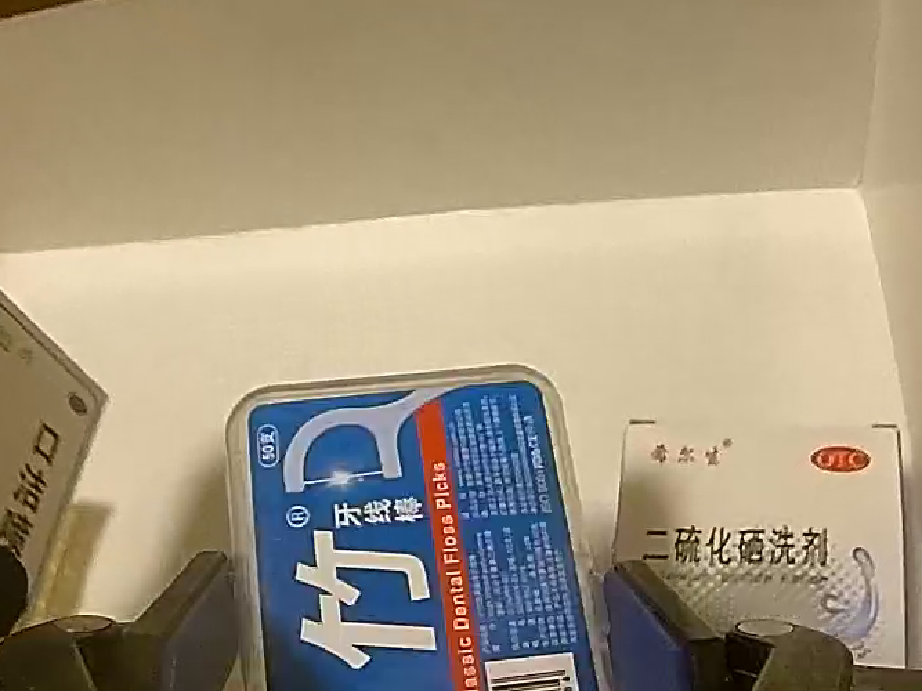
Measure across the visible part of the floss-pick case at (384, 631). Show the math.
Physical size ≈ 4.2 cm
Opposite edges: (259, 651), (583, 600)
Apparent size = √((583 - 259)² + (651 - 600)²) = 328 px
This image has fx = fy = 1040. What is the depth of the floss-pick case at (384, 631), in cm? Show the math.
Depth = focal length × physical size / apparent size = 1040 × 4.2 / 328 = 13.3 cm
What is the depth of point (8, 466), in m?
0.196
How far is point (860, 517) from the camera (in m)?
0.206
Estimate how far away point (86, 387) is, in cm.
21.8
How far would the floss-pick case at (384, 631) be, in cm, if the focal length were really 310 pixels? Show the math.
Depth = focal length × physical size / apparent size = 310 × 4.2 / 328 = 4.0 cm
